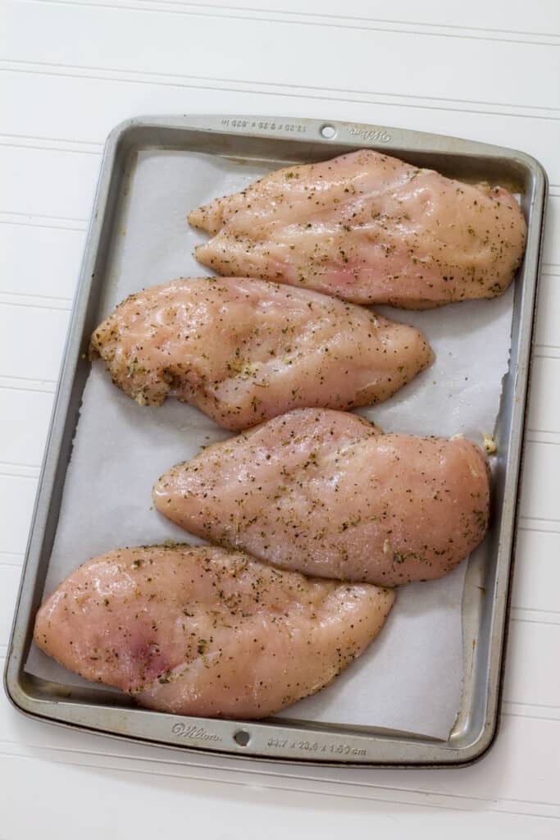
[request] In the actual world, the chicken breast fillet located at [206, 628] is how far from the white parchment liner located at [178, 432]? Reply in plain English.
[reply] Between the chicken breast fillet located at [206, 628] and the white parchment liner located at [178, 432], the distance is 10.9 cm.
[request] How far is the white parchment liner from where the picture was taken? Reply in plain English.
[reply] The white parchment liner appears at a camera distance of 68.3 cm.
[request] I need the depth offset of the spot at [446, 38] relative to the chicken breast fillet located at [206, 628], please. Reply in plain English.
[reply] The front-to-back separation from the chicken breast fillet located at [206, 628] back to the spot at [446, 38] is 13.0 cm.
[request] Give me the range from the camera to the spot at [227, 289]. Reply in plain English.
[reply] The spot at [227, 289] appears at a camera distance of 68.3 cm.
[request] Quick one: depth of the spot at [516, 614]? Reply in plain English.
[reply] From the lens, the spot at [516, 614] is about 65.8 cm away.
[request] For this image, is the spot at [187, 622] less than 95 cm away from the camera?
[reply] Yes.
